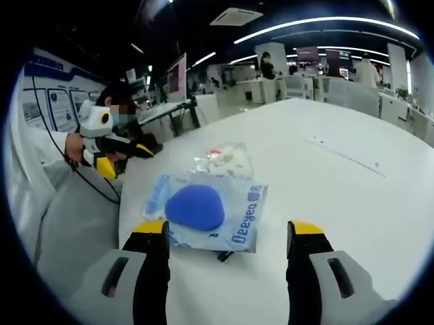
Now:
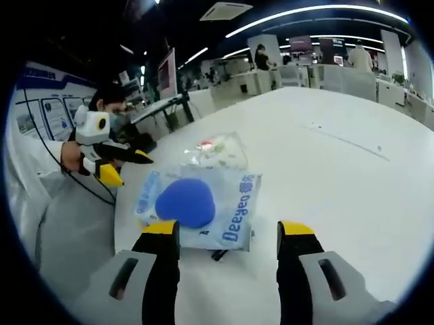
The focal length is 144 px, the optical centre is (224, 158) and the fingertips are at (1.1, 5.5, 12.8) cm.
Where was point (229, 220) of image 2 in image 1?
[238, 225]
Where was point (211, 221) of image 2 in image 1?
[221, 225]
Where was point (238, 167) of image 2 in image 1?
[244, 176]
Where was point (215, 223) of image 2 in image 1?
[224, 227]
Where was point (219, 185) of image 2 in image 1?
[228, 193]
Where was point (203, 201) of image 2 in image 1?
[212, 207]
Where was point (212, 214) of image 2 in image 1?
[222, 219]
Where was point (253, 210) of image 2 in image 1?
[259, 217]
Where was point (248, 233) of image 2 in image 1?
[255, 237]
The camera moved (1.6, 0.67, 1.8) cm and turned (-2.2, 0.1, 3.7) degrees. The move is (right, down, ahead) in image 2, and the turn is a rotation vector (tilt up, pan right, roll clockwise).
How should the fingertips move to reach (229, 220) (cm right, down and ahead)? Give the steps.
Match in image 1: (238, 225)
Lens distortion: small
Corrected for the turn = (238, 225) rotated by (2.2, -0.1, -3.7) degrees = (242, 217)
Shift in x = 242 - 229 = 13 px
Pixels from centre = 242 - 224 = 18 px
Depth = (focal length × move right - pixels from centre × move ahead) / shift = (144 × 1.6 - 18 × 1.8) / 13 = (230.4 - 32.4) / 13 = 198 / 13 = 15.2 cm
Right of the camera ≈ 0.6 cm
Down from the camera ≈ 7.1 cm
Offset = (right, down, depth) - fingertips = (0.6, 7.1, 15.2) - (1.1, 5.5, 12.8) = (-0.5, 1.6, 2.4) cm
Is that point where the fingertips would close? no
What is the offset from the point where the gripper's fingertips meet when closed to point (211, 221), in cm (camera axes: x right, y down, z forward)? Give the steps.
Match in image 1: (221, 225)
Lens distortion: small
Corrected for the turn = (221, 225) rotated by (2.2, -0.1, -3.7) degrees = (225, 218)
Shift in x = 225 - 211 = 14 px
Pixels from centre = 225 - 224 = 1 px
Depth = (focal length × move right - pixels from centre × move ahead) / shift = (144 × 1.6 - 1 × 1.8) / 14 = (230.4 - 1.8) / 14 = 228.6 / 14 = 16.3 cm
Right of the camera ≈ -1.5 cm
Down from the camera ≈ 7.7 cm
Offset = (right, down, depth) - fingertips = (-1.5, 7.7, 16.3) - (1.1, 5.5, 12.8) = (-2.6, 2.2, 3.5) cm
Is that point where the fingertips would close? no
